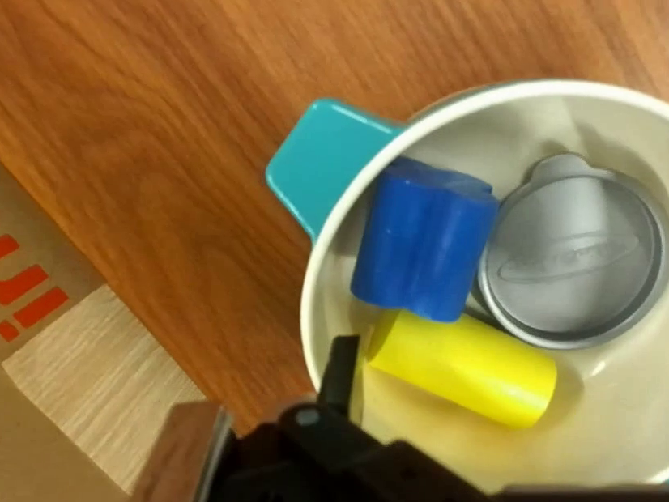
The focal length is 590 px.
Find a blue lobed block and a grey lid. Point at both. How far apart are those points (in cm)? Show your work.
Blue lobed block: at (435, 205), depth ≈ 15.8 cm
Grey lid: at (575, 261), depth ≈ 20.8 cm
Gap across the image ≈ 5.2 cm
Depth gap = 20.8 − 15.8 = 5.0 cm
Distance = √(gap across the image² + depth gap²) = √(5.2² + 5.0²) = 7.2 cm
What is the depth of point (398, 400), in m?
0.20
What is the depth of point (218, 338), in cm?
22.9
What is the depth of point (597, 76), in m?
0.19
